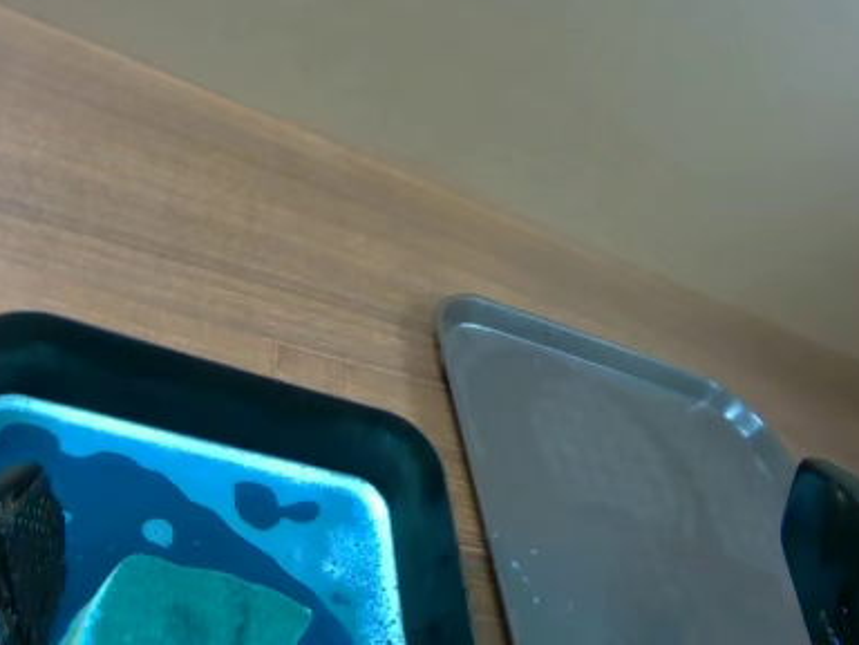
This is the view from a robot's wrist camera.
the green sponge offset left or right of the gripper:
77 millimetres to the left
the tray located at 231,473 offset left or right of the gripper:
79 millimetres to the left
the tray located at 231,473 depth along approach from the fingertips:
156 millimetres
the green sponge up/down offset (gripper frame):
118 millimetres down
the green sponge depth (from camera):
214 millimetres
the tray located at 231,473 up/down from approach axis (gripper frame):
145 millimetres down
